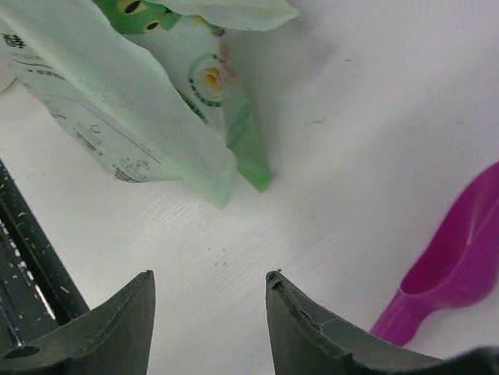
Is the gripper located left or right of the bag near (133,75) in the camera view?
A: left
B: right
B
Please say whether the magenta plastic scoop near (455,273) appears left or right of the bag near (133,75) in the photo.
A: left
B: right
B
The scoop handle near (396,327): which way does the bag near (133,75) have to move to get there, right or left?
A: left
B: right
B
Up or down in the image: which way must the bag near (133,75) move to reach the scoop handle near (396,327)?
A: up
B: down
B
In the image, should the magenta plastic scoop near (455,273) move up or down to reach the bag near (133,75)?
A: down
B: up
B
